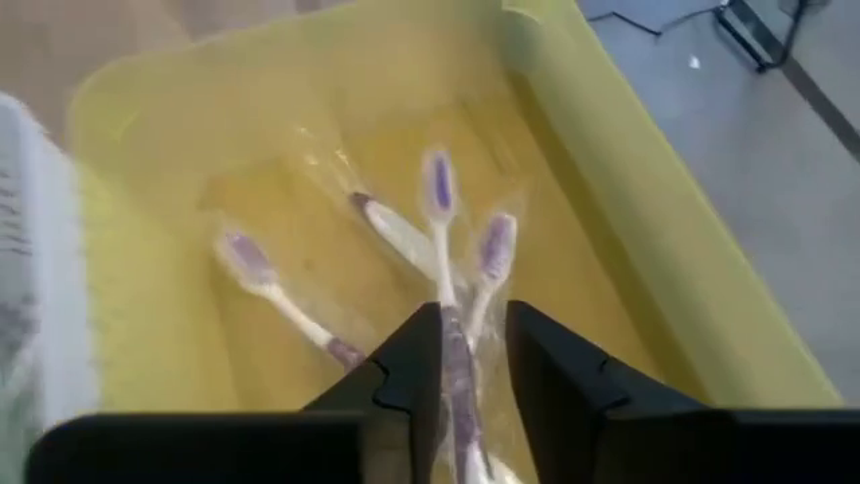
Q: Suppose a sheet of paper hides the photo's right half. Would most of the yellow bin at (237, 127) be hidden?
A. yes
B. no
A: B.
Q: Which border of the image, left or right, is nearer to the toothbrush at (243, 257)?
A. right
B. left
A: B.
